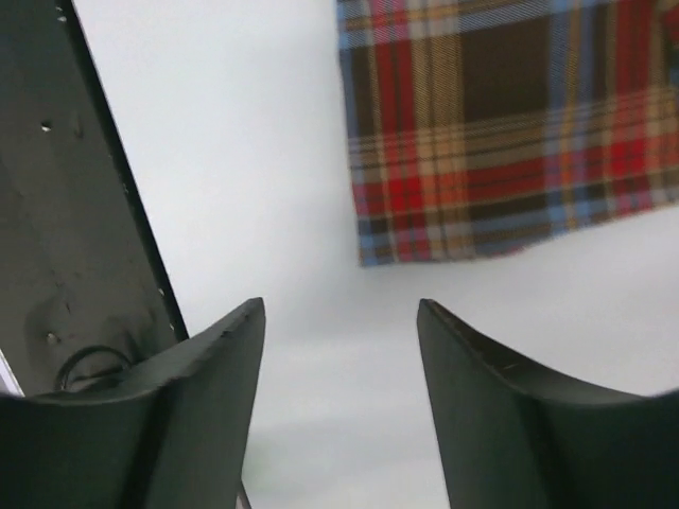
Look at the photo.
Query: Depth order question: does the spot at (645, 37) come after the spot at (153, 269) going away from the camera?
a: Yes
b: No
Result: b
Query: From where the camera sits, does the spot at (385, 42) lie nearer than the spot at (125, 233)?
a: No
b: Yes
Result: b
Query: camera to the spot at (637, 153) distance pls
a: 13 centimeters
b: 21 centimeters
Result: b
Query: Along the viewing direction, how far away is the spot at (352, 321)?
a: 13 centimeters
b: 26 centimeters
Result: b
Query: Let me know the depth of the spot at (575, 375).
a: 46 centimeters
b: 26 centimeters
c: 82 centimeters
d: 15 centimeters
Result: b
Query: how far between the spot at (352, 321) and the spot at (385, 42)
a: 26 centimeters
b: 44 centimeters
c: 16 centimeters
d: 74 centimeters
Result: c
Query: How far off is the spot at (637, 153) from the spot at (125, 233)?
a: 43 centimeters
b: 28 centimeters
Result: b
